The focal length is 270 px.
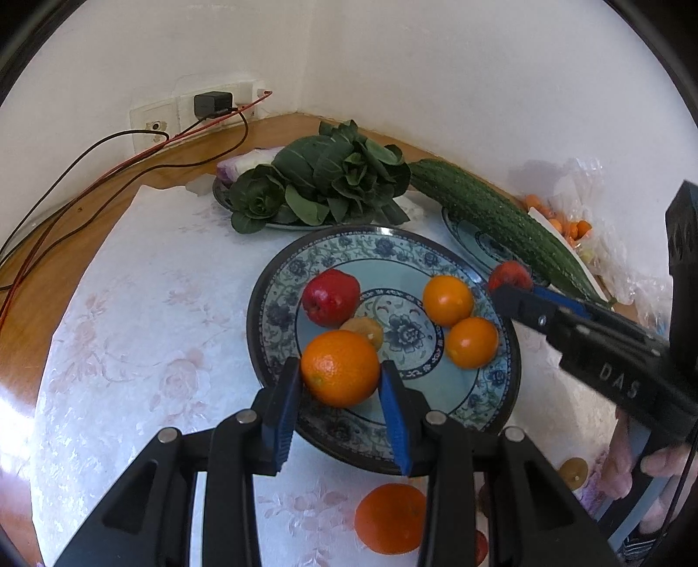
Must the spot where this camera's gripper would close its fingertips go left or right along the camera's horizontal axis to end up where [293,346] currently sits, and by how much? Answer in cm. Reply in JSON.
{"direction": "left", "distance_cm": 2.4}

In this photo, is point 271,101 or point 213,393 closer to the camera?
point 213,393

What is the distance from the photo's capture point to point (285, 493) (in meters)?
0.10

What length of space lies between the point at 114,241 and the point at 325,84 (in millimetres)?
562

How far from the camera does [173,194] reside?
9.49 inches

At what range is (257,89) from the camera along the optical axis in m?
0.37

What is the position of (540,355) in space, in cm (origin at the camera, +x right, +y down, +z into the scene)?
(17.0, 4.8, 17.4)

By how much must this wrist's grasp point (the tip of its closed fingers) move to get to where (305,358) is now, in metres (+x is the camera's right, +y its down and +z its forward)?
(-0.014, -0.009, -0.018)

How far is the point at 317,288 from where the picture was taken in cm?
14.0

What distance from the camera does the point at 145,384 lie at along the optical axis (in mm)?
117

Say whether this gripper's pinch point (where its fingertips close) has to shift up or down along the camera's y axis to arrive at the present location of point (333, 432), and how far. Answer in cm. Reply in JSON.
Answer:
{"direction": "down", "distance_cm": 2.7}

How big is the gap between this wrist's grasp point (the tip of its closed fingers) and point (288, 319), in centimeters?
4.3

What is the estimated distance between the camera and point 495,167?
16.39 inches

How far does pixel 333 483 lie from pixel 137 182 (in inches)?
15.41

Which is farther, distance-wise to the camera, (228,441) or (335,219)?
(335,219)

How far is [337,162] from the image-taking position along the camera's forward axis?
0.19 m

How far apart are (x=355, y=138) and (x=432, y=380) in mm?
191

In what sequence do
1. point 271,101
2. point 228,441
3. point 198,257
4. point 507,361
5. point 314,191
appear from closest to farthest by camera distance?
point 228,441
point 507,361
point 198,257
point 314,191
point 271,101

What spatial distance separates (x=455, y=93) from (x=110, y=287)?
0.59 metres

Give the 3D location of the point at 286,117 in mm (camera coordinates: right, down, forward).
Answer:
(-120, -421, 513)

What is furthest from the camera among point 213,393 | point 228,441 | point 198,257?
point 198,257

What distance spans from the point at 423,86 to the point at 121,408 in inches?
24.69

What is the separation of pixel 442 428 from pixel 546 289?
13.9cm

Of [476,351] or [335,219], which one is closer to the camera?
[476,351]

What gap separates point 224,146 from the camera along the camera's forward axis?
353 mm

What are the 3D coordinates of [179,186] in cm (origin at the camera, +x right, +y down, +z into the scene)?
(-18.7, -13.0, 25.5)

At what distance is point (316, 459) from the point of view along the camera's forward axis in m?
0.11
